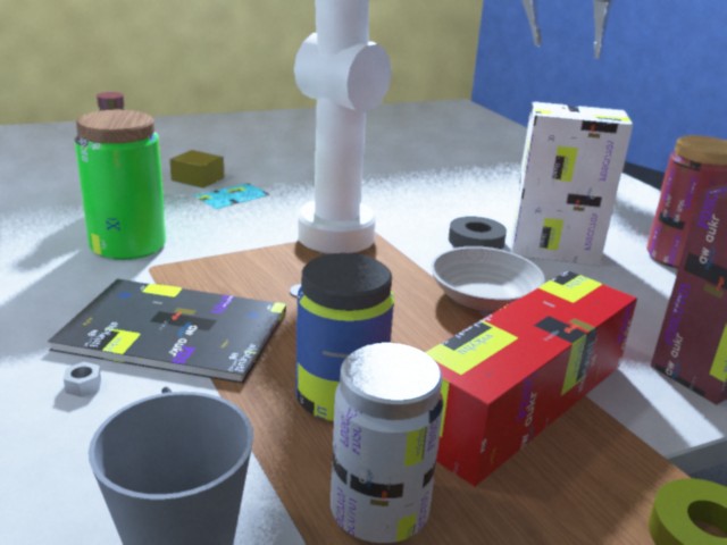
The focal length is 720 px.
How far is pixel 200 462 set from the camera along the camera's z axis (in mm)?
455

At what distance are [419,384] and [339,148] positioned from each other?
414 millimetres

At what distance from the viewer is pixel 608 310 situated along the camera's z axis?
0.584m

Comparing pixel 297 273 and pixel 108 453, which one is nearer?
pixel 108 453

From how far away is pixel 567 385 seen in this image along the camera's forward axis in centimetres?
55.9

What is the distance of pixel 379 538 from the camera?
441mm

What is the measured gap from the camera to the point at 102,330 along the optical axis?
63.0 centimetres

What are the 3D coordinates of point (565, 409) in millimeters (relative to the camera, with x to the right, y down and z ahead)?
(162, 110, 575)

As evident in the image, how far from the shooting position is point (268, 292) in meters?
0.727

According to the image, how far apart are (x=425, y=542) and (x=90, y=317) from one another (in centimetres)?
37.0

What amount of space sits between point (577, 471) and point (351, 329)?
0.194m

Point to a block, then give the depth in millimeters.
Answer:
(197, 168), 963 millimeters

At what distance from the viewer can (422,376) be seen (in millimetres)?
419

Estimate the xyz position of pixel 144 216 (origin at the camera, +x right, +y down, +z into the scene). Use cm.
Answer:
(-23.1, -5.9, 75.7)

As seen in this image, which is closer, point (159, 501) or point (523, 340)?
point (159, 501)

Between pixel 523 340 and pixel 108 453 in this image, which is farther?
pixel 523 340

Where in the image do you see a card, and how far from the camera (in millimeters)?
(232, 195), 953 millimeters

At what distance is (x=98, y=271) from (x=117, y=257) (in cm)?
2.7

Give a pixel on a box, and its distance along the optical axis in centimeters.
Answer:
(569,182), 78.6 centimeters

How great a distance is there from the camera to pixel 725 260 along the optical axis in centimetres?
56.4
